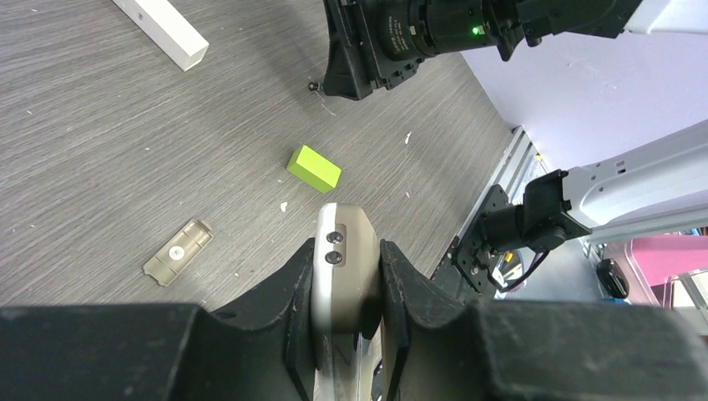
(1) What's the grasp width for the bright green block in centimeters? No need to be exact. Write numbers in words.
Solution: Three centimetres.
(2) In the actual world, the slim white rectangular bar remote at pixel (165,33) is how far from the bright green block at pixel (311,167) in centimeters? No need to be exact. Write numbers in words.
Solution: Eighteen centimetres.
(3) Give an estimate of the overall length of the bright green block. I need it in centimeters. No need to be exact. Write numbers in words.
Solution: Five centimetres.
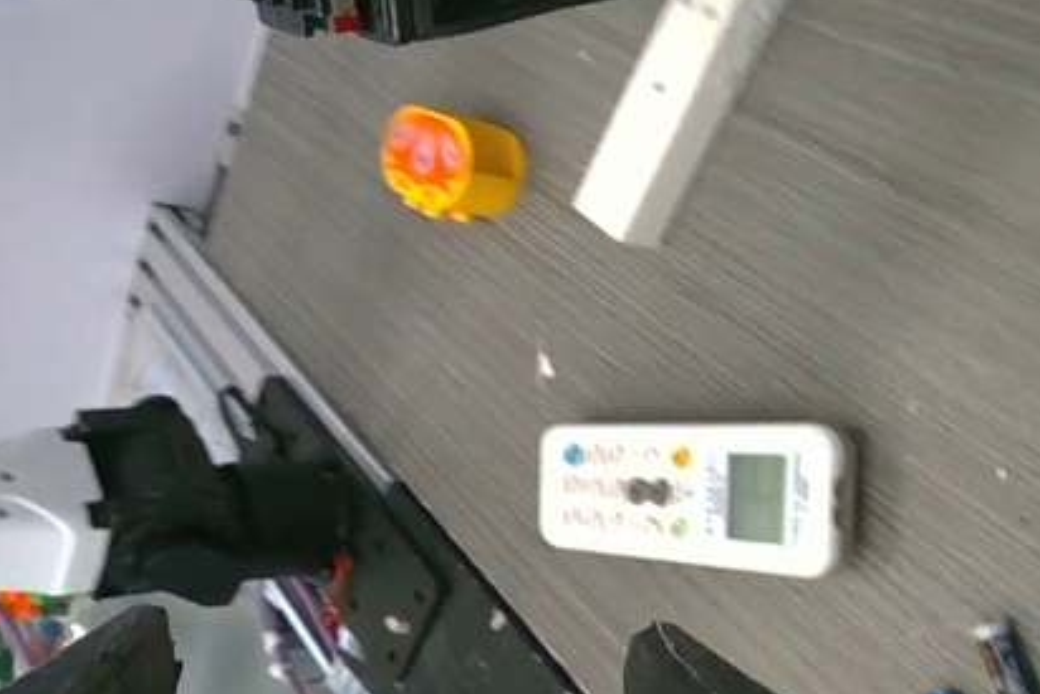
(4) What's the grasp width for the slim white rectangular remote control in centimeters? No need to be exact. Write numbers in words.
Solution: Five centimetres.
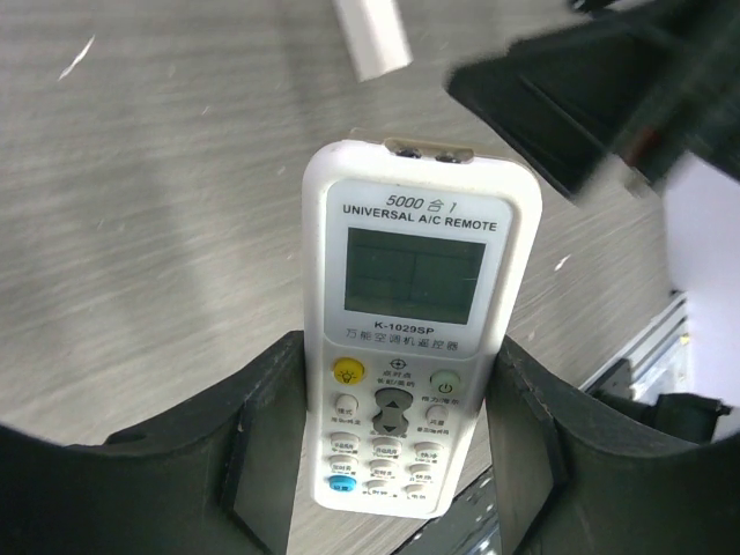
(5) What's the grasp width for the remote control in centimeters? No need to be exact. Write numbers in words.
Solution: Five centimetres.
